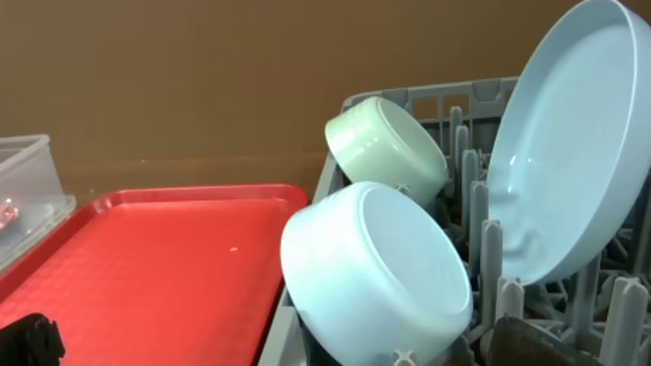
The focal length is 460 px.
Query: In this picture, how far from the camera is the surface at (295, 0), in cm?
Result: 56.7
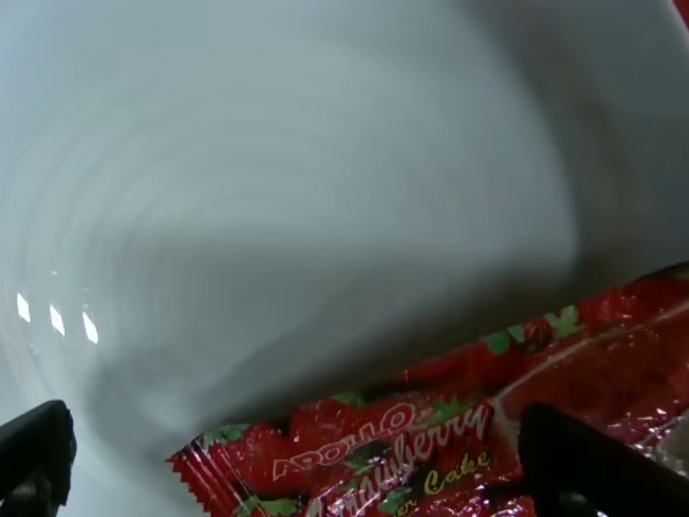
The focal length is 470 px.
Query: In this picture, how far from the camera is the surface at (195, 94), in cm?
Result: 9.7
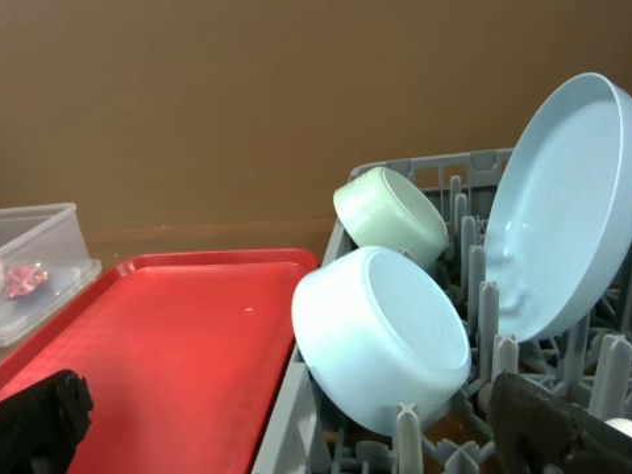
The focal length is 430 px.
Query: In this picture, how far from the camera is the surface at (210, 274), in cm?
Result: 54.2
